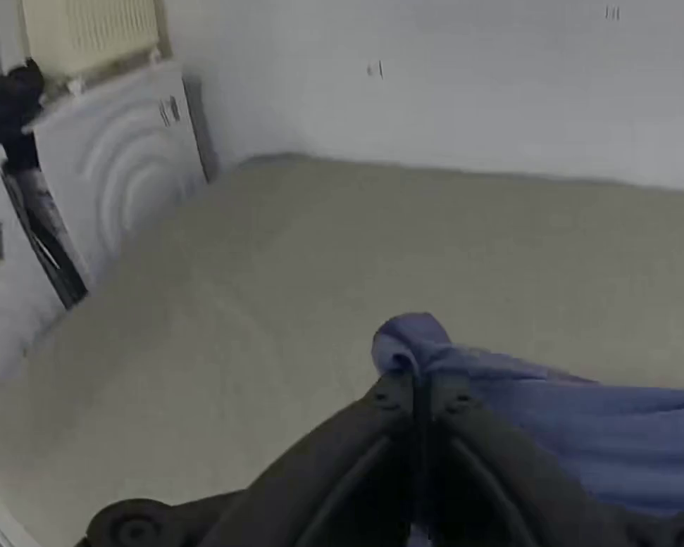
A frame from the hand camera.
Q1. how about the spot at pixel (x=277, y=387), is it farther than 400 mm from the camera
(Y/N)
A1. Y

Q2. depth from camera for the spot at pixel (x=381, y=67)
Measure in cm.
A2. 100.3 cm

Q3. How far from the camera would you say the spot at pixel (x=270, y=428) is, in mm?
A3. 522 mm

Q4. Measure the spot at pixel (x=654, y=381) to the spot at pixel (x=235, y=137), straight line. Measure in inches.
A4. 53.4 in

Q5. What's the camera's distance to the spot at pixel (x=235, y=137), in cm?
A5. 132.1 cm

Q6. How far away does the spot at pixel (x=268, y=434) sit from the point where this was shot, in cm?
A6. 51.4 cm

